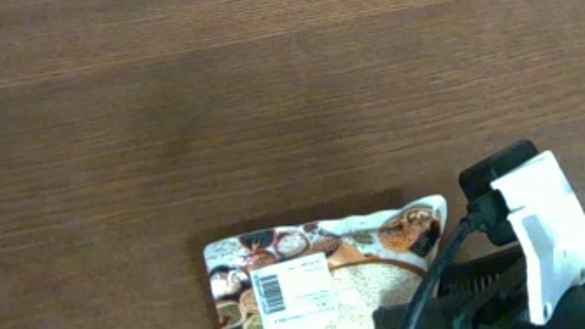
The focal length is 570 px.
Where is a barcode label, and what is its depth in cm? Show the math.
Position in the image: (291, 284)
Opposite edges: (259, 304), (332, 285)
Apparent span = √((332 - 259)² + (304 - 285)²) = 75 px
True span ≈ 4.7 cm
Depth = focal length · true span / apparent span = 570 · 4.7 / 75 = 35.7 cm
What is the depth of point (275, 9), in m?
0.399
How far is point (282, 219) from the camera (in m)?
0.375
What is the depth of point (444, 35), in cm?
41.0
